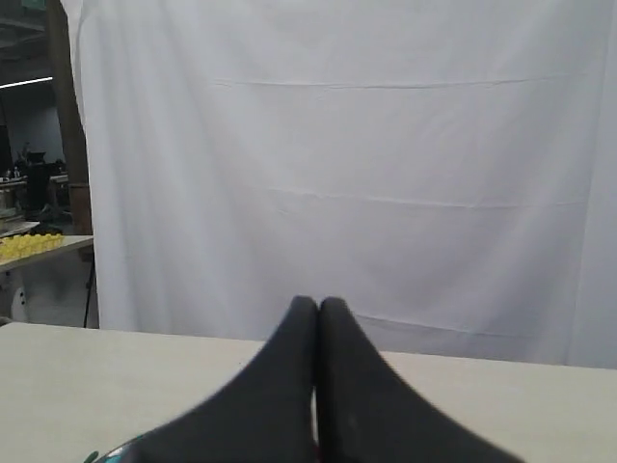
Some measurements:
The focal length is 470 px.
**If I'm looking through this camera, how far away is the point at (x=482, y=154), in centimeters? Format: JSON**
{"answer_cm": 94.4}

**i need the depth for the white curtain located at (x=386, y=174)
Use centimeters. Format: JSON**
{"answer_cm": 101.3}

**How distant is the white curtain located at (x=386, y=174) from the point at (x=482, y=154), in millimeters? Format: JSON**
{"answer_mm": 194}

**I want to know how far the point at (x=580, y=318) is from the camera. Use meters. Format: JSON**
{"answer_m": 0.938}

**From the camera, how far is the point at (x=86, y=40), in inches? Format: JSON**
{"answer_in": 43.3}

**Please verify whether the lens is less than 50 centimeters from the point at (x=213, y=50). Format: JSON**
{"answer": false}

